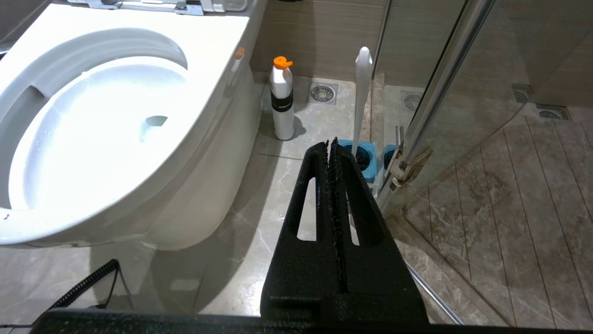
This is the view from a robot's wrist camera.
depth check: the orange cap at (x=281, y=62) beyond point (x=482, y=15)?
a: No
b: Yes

b

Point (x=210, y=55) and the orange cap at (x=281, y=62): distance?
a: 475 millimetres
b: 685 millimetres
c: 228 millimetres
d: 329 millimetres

c

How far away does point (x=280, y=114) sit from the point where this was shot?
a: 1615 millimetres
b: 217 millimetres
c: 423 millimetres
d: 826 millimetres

d

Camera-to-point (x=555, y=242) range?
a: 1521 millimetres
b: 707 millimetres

b

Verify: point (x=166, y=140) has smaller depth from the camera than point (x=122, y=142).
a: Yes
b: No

a

